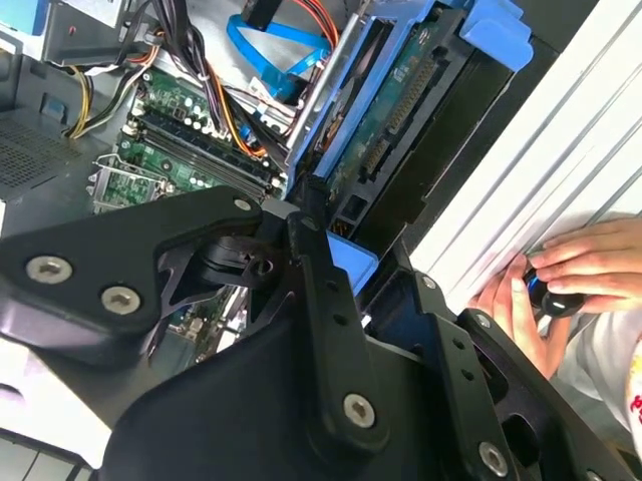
**Depth to the surface at (590,221), please.
Options: 920mm | 437mm**
437mm

**Depth to the surface at (307,375), please.
Options: 42mm | 68mm | 112mm | 184mm**
68mm

**Depth to the surface at (350,164), please.
Options: 245mm | 135mm**
135mm

**Depth to the surface at (79,92), please.
Options: 79mm | 173mm | 834mm | 380mm**
380mm

**Depth to the surface at (372,190), please.
Options: 295mm | 452mm | 126mm | 193mm**
126mm

**Depth to the surface at (340,331), please.
Options: 44mm | 77mm**
77mm

**Where along the depth axis is the surface at (155,60), counting from the camera?
Options: 694mm | 364mm | 1323mm**
364mm

